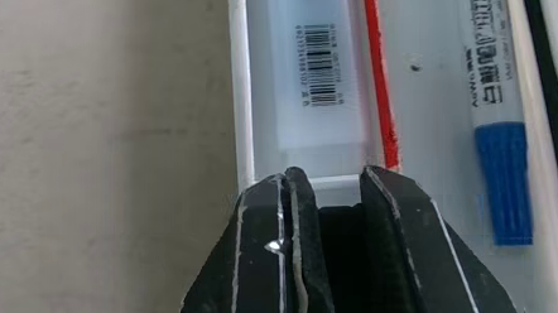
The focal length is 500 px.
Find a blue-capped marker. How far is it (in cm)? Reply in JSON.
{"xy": [499, 121], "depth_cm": 12.9}
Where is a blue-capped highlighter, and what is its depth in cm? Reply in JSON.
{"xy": [322, 136], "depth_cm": 12.4}
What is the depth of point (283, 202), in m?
0.080
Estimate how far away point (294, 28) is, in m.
0.129
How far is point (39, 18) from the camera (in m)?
0.138
